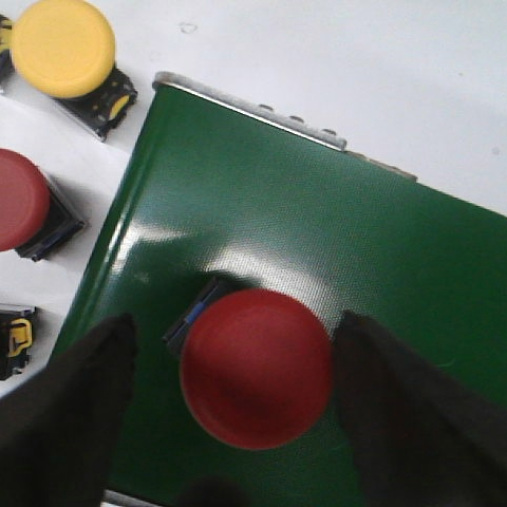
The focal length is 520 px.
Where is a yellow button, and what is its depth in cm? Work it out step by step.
Location: (62, 44)
Edges: (11, 49), (114, 49)
Size in pixels = 114 - 11 = 103 px
Actual size ≈ 3.7 cm
Distance = focal length * actual size / size in pixels = 520 * 3.7 / 103 = 18.7 cm
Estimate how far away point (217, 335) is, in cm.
11.4
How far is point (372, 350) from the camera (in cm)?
10.1
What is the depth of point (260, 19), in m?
0.28
